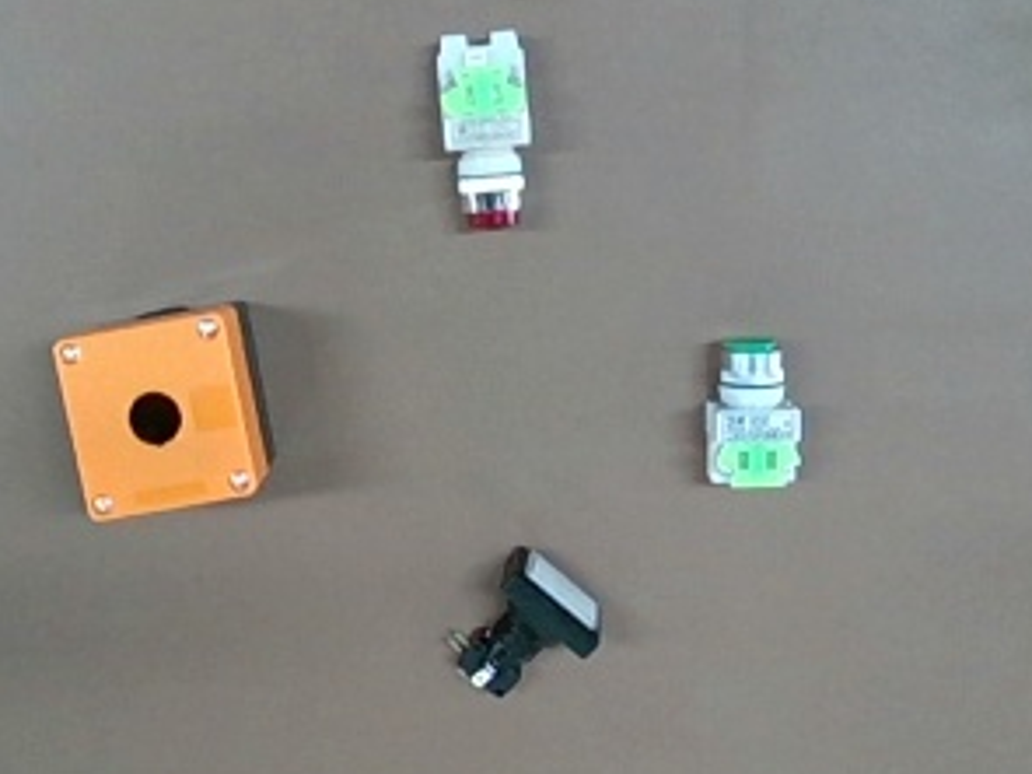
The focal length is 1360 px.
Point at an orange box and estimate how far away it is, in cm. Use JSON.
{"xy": [166, 387], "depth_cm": 55.7}
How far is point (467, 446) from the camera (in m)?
0.619
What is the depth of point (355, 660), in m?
0.631
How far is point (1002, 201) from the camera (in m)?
0.604
